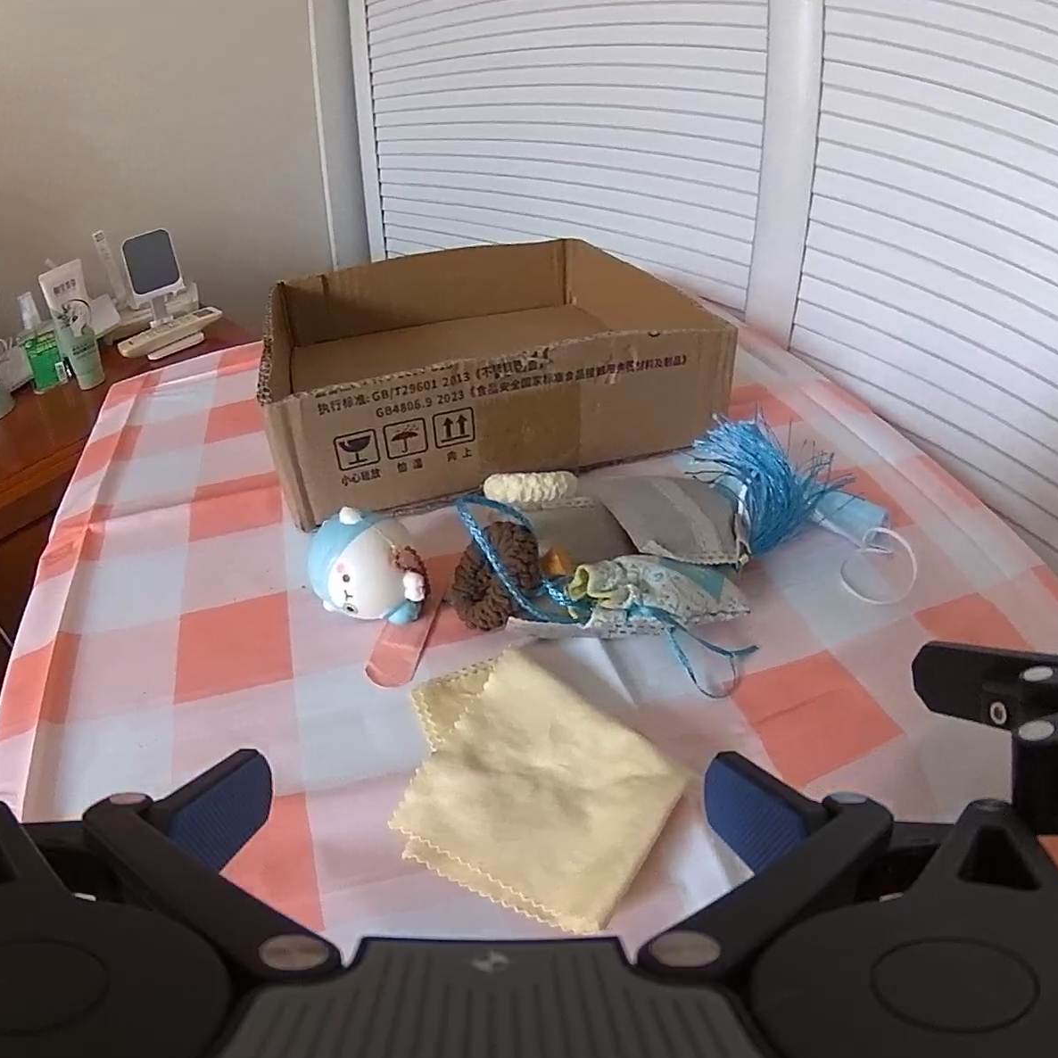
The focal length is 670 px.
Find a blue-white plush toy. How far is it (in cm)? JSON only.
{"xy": [365, 569], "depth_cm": 25.4}
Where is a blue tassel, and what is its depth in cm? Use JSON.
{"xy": [776, 492], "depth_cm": 28.3}
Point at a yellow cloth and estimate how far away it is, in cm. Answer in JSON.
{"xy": [539, 803], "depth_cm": 21.1}
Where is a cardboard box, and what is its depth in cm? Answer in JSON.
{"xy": [419, 376], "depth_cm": 28.5}
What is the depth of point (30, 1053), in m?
0.04
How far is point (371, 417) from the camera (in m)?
0.29
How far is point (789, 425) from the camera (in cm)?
38.3
